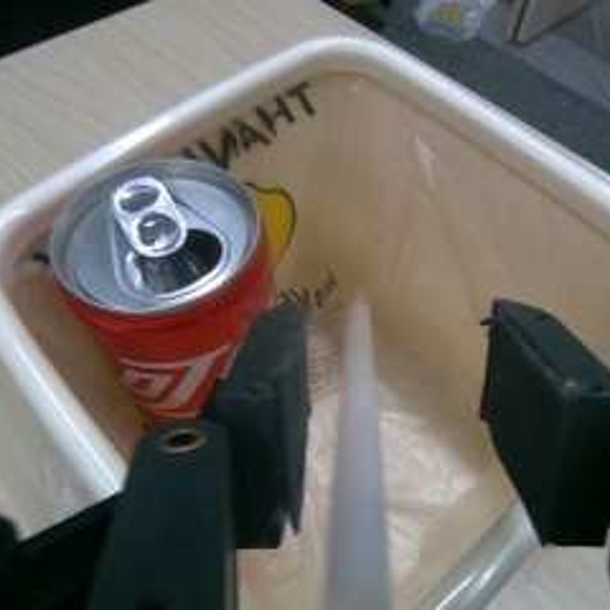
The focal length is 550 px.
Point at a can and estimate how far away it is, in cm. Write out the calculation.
Position in the image: (158, 242)
Edges: (94, 333), (260, 220)
Span in pixels = √((260 − 94)² + (333 − 220)²) = 201 px
True span ≈ 5.1 cm
Distance from the camera = focal length × true span ÷ span in pixels = 550 × 5.1 ÷ 201 = 14.0 cm
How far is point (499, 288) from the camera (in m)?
0.22
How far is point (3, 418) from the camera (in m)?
0.27
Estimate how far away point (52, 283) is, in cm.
16.9
